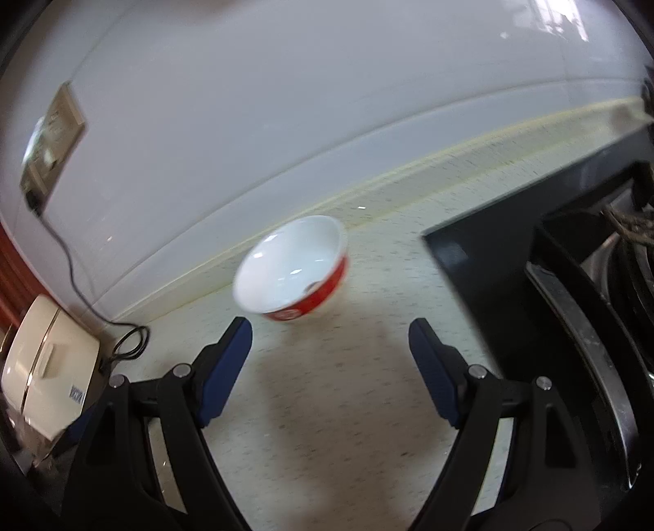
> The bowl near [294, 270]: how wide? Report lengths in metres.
~0.113 metres
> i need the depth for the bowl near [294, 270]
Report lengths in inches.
~10.1 inches
